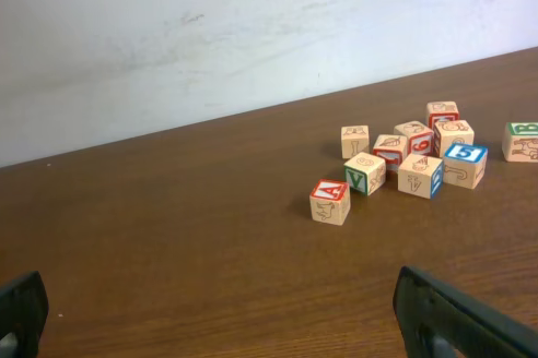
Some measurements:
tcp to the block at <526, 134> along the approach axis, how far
24.9 cm

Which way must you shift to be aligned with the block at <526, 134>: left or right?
right

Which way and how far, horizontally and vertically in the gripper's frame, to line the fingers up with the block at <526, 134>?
right by 29.5 cm / down by 5.4 cm

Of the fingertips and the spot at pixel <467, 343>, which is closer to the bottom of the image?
the spot at pixel <467, 343>

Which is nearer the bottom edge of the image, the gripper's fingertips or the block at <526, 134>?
the gripper's fingertips

